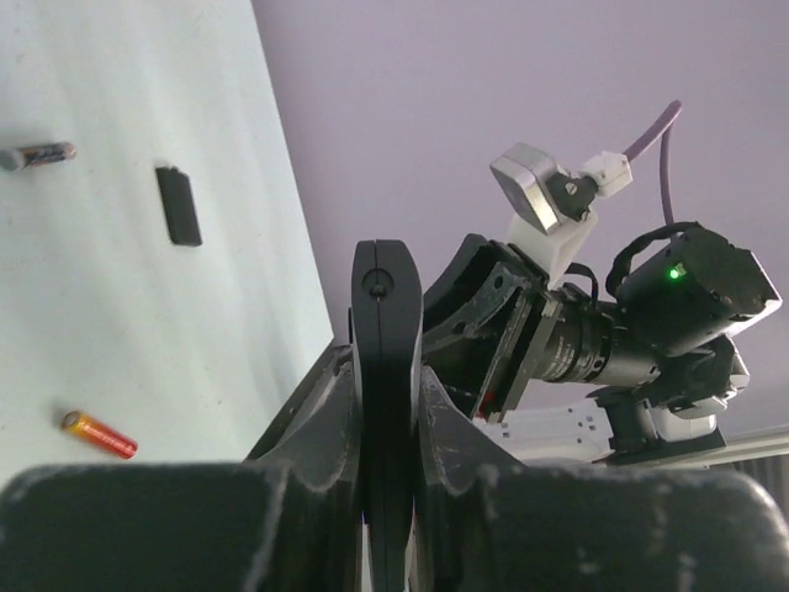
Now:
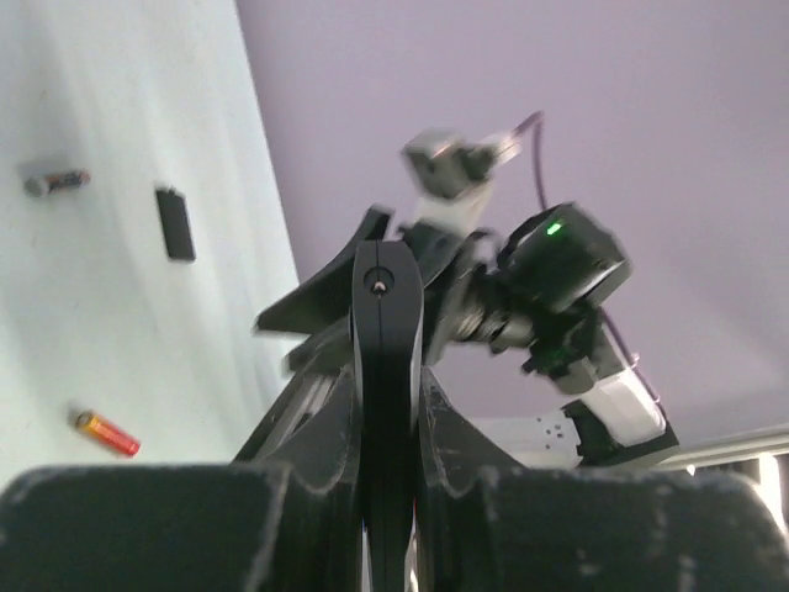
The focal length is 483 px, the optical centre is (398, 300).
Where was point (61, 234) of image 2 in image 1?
[41, 214]
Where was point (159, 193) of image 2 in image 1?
[160, 170]
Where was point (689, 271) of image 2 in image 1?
hidden
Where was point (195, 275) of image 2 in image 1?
[202, 261]
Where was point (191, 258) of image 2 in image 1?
[198, 242]
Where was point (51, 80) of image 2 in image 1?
[27, 41]
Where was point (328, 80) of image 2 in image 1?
[344, 56]
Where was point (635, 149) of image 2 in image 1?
[675, 120]
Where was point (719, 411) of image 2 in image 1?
[766, 401]
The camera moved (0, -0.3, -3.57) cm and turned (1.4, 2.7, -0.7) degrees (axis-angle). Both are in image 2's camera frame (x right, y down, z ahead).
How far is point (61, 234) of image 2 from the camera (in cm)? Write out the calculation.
In image 1: (41, 214)
Lens distortion: small
With the camera's turn undone = (41, 214) rotated by (-1.4, -2.7, 0.7) degrees = (7, 219)
Shift in x = 7 - 61 = -54 px
Pixels from centre = 7 - 398 = -391 px
Depth = (focal length * move right - pixels from centre * move ahead) / shift = (483 * 0 - (-391) * (-3.57)) / (-54) = (0 - 1395.87) / (-54) = -1395.87 / (-54) = 25.8 cm
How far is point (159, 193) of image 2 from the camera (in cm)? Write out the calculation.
In image 1: (160, 170)
Lens distortion: small
With the camera's turn undone = (160, 170) rotated by (-1.4, -2.7, 0.7) degrees = (134, 176)
Shift in x = 134 - 159 = -25 px
Pixels from centre = 134 - 398 = -264 px
Depth = (focal length * move right - pixels from centre * move ahead) / shift = (483 * 0 - (-264) * (-3.57)) / (-25) = (0 - 942.48) / (-25) = -942.48 / (-25) = 37.7 cm
